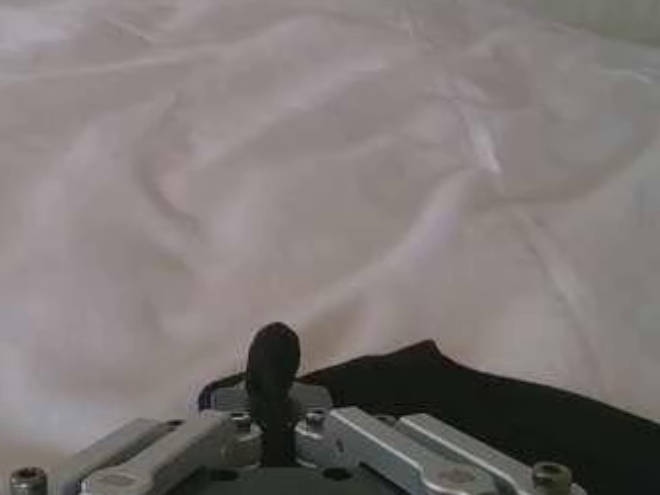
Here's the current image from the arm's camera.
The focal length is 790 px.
(1) Please report the distance between the lens and point (245, 209). I need it in metres. Tell me briefly.
Solution: Point (245, 209) has a depth from the camera of 0.321 meters.
(2) I need to know if point (199, 267) is closer than 0.2 meters to the camera.
Solution: No
(3) How far does the camera sit from point (551, 356)? I need it in metres. Tell me briefly.
Solution: Relative to the camera, point (551, 356) sits at a depth of 0.282 meters.
(4) What's the z-distance of point (478, 114) from the camera? I need it in metres. Tell me briefly.
Solution: Point (478, 114) lies at roughly 0.536 meters from the camera.
(5) Looking at this photo, is point (466, 171) or point (569, 76) farther from where the picture was taken? Tell me briefly.
Solution: Out of point (466, 171) and point (569, 76), the one further from the camera is point (569, 76).
(6) How far is point (466, 171) away from point (193, 90)? I need it in metres. Tell me briefly.
Solution: Point (466, 171) and point (193, 90) are 0.154 meters apart.
(7) Can you tell how far point (193, 90) is from the camera? I need it in metres. Tell me briefly.
Solution: The estimated depth of point (193, 90) from the camera is 0.428 meters.
